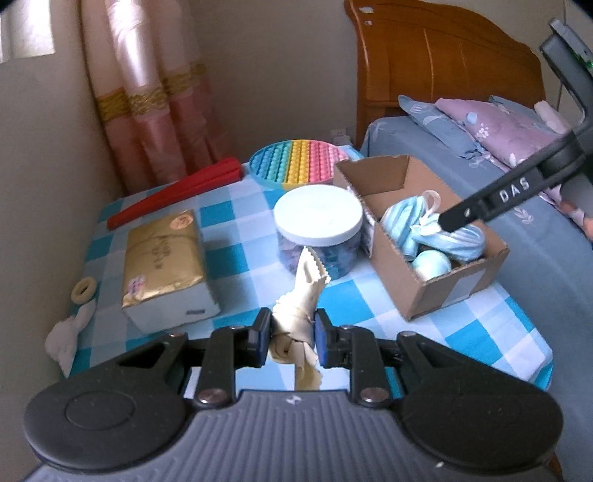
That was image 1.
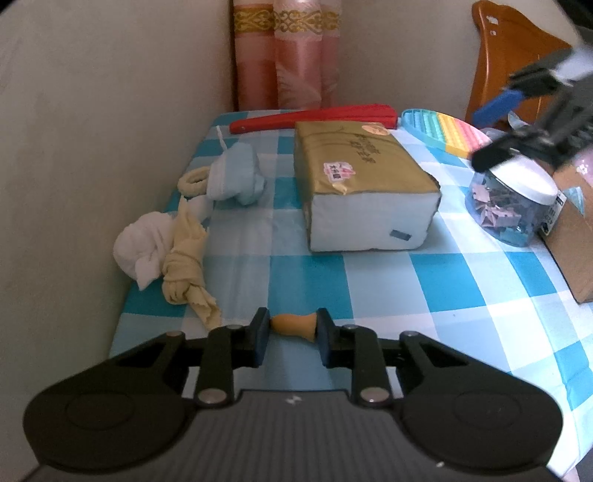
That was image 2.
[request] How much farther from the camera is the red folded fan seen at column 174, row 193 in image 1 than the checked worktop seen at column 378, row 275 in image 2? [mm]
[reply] 264 millimeters
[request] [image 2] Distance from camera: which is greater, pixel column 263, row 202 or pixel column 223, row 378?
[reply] pixel column 263, row 202
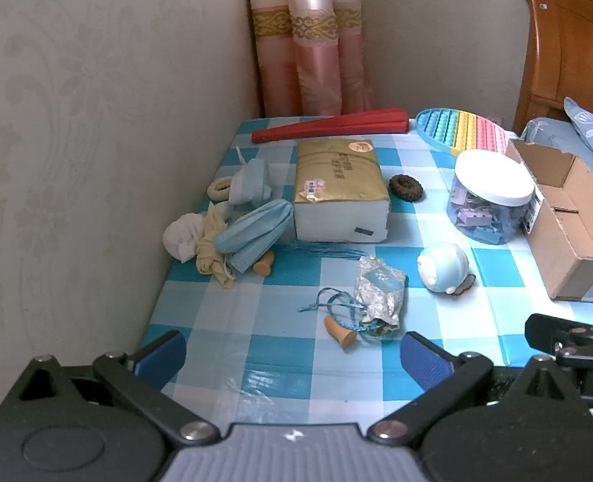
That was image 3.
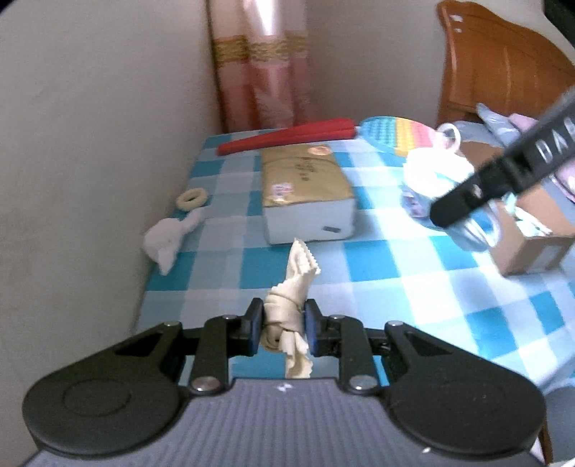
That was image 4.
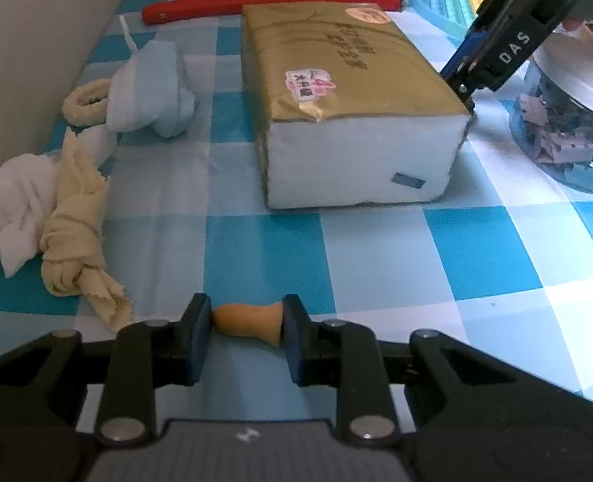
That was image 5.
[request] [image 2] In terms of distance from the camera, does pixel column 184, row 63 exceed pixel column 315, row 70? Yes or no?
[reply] no
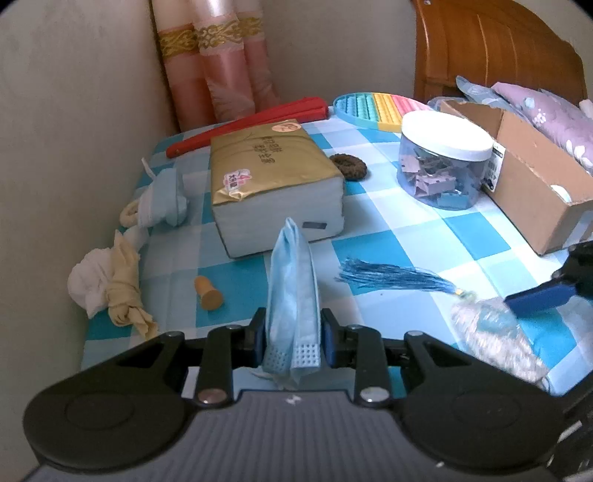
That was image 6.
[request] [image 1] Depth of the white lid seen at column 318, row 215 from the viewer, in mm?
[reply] 293 millimeters
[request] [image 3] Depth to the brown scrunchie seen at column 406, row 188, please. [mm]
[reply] 413 millimeters
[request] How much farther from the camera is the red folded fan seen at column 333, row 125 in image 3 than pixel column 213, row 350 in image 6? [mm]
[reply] 456 millimeters
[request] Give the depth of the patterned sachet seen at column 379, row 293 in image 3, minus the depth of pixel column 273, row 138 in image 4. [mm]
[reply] -214 millimeters
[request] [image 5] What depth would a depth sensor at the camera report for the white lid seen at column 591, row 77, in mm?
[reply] 202 millimeters
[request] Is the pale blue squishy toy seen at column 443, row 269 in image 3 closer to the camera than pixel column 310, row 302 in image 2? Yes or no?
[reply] no
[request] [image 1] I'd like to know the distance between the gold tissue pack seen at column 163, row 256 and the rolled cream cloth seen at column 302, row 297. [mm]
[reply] 191 millimeters
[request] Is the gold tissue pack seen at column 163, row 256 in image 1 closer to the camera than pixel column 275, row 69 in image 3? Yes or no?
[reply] yes
